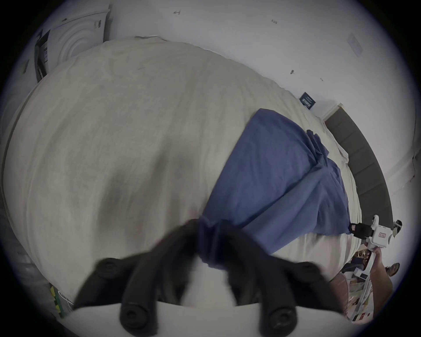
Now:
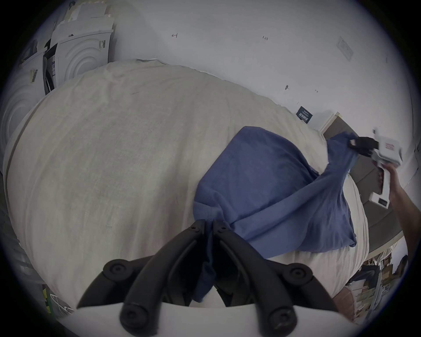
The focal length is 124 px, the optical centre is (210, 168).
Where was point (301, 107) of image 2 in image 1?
[305, 93]
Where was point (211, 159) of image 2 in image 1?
[234, 139]
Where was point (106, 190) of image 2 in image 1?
[121, 176]
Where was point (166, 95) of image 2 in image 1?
[176, 70]
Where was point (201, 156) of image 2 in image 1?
[223, 136]
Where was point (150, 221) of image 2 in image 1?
[180, 207]
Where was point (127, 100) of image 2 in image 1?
[133, 75]
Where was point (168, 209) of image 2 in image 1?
[197, 193]
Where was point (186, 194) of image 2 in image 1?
[214, 176]
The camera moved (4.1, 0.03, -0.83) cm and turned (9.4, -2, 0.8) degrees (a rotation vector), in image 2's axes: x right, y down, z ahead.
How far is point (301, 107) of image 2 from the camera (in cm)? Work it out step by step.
Same point in image 1: (305, 93)
Lens distortion: too large to triangulate
Depth by eye: about 83.6 cm
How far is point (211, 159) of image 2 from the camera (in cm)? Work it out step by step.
Same point in image 1: (234, 139)
Lens distortion: small
Without the rotation = (234, 139) rotated by (-9.4, 2, -0.8) degrees = (238, 159)
Disparity in x = 238 - 211 = 27 px
Pixels from centre = 238 - 210 = 28 px
Depth = (focal length * move right - pixels from centre * move ahead) / disparity = (124 * 4.1 - 28 * (-0.83)) / 27 = (508.4 - (-23.24)) / 27 = 531.64 / 27 = 19.7 cm
